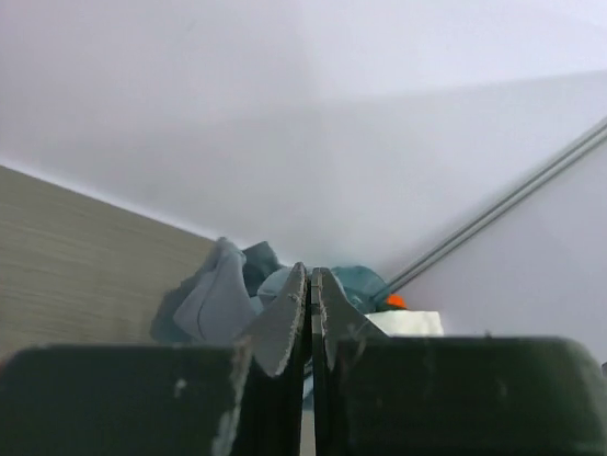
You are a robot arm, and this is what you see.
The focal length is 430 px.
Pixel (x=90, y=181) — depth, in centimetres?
80.3 cm

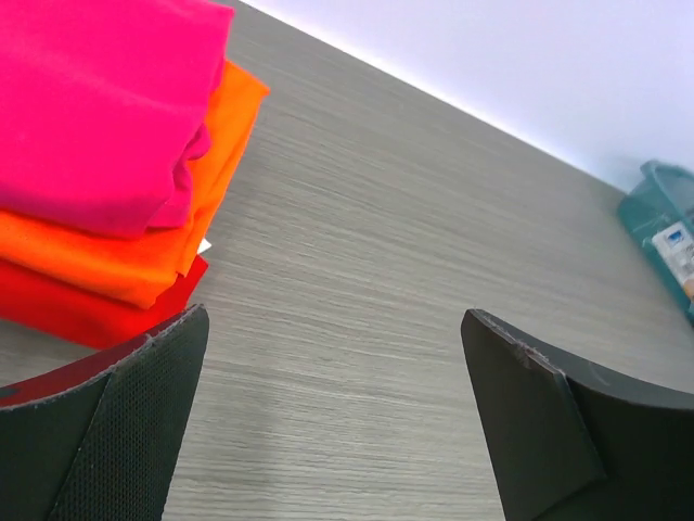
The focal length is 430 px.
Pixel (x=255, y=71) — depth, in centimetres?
46.3 cm

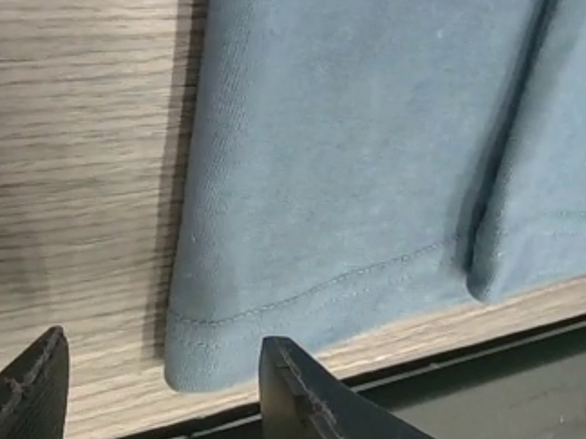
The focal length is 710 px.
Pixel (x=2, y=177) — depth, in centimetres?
12.9 cm

